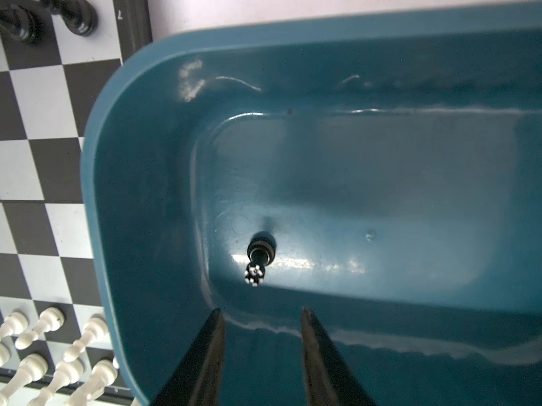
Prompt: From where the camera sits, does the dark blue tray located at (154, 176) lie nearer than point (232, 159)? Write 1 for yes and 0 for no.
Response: 1

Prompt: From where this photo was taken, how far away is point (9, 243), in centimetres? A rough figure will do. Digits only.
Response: 15

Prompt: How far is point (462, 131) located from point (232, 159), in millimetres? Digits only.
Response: 119

